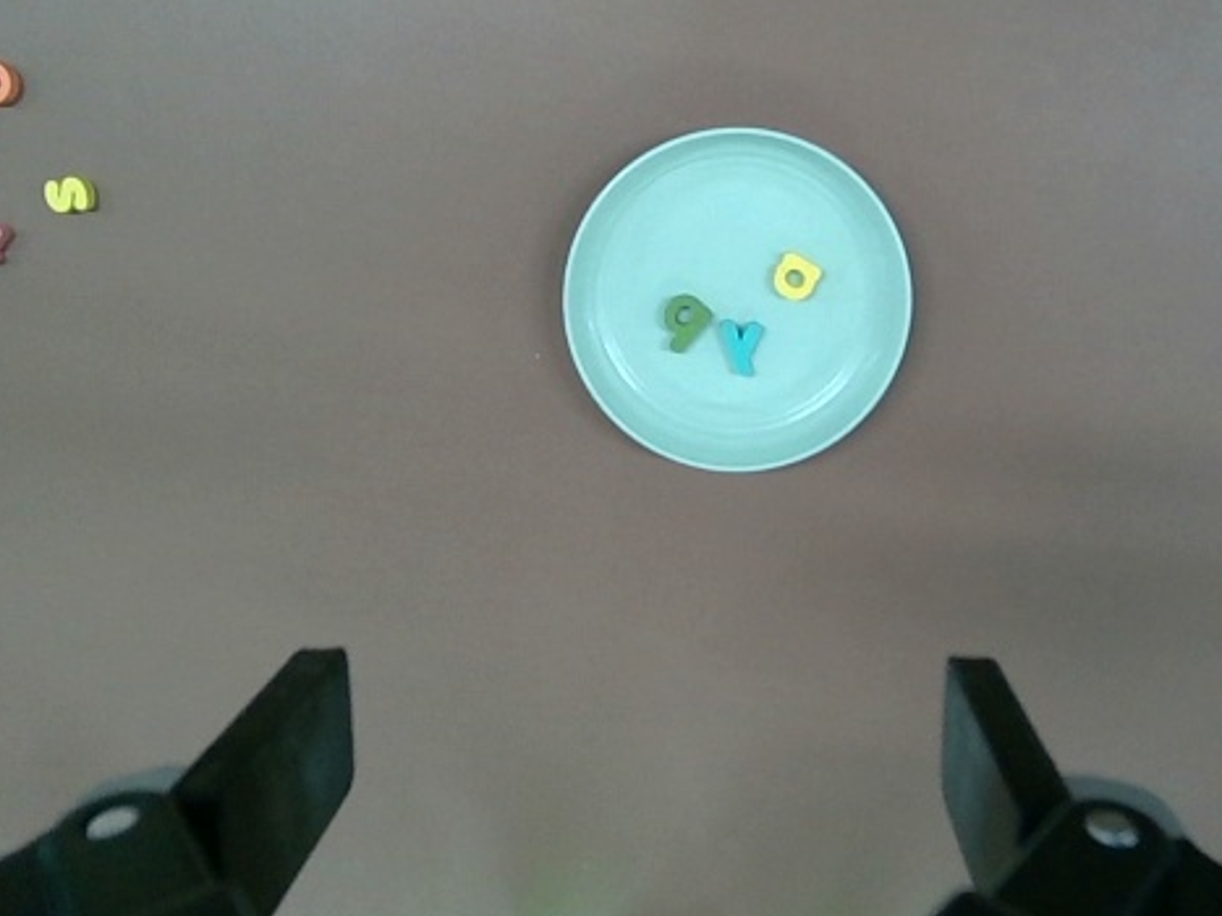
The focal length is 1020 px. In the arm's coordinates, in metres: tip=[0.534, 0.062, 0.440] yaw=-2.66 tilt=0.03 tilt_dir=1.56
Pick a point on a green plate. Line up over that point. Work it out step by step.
Green plate: pixel (655, 401)
Spot straight below the gripper: (709, 303)
Gap right in the picture ≈ -0.034 m
Gap up in the picture ≈ -0.058 m
Picture right, in the arm's axes = (cos(yaw), sin(yaw)) = (cos(-2.66), sin(-2.66)) = (-0.886, -0.463)
Picture up, in the arm's axes = (-sin(yaw), cos(yaw)) = (0.463, -0.886)
Move = gap right × picture right + gap up × picture up = -0.034 × (-0.886, -0.463) + (-0.058) × (0.463, -0.886) = (0.003, 0.067) m
Target = tip + move = (0.534, 0.062) + (0.003, 0.067) = (0.537, 0.129) m
Distance to move = √(0.003² + 0.067²) = 0.067 m
Already lined up (within 0.02 m)? 0.067 ≥ 0.02, so no
